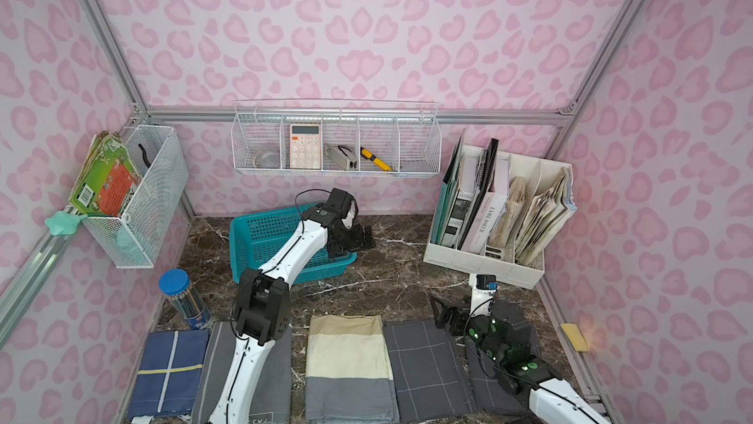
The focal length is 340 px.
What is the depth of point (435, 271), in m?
1.077
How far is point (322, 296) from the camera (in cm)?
102.5
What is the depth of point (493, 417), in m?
0.803
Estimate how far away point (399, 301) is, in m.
1.007
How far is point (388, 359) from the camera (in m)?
0.881
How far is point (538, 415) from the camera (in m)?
0.573
